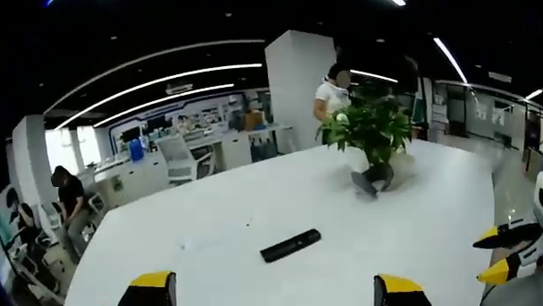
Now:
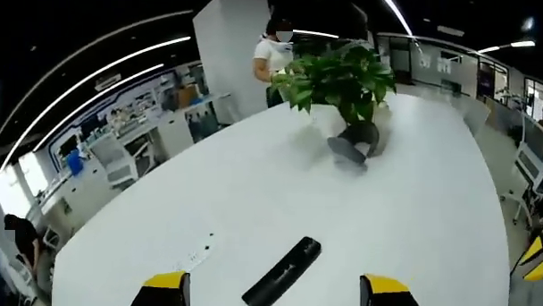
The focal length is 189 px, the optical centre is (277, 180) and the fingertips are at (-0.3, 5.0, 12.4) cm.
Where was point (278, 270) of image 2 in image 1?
[289, 242]
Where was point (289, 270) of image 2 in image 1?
[295, 244]
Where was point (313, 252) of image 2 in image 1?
[315, 238]
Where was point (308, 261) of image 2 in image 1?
[310, 243]
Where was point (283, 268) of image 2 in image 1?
[292, 242]
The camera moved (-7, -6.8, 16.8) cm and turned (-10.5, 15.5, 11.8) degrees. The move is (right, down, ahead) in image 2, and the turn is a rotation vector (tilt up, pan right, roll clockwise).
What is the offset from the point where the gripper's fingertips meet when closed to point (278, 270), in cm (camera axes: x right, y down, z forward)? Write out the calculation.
Same point in image 1: (289, 242)
Lens distortion: too large to triangulate
Depth by eye ~ 26.7 cm
Right of the camera ~ 0.1 cm
Down from the camera ~ 13.8 cm
Offset = (right, down, depth) - fingertips = (0.1, 13.8, 26.7) - (-0.3, 5.0, 12.4) = (0.4, 8.8, 14.3) cm
If I closed now, would that point be between the fingertips? no
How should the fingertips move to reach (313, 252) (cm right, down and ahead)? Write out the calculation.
Same point in image 1: (315, 238)
Lens distortion: small
With the camera's turn undone = (315, 238) rotated by (10.5, -15.5, -11.8) degrees = (270, 198)
Parallax in y = 198 - 252 = -54 px
Pixels from centre = 198 - 180 = 18 px
Depth = (focal length * move down - pixels from centre * move ahead) / parallax = (189 * (-6.8) - 18 * 16.8) / (-54) = (-1285.2 - 302.4) / (-54) = -1587.6 / (-54) = 29.4 cm
Right of the camera ~ 5.9 cm
Down from the camera ~ 11.9 cm
Offset = (right, down, depth) - fingertips = (5.9, 11.9, 29.4) - (-0.3, 5.0, 12.4) = (6.2, 6.9, 17.0) cm
If I closed now, would that point be between the fingertips? no
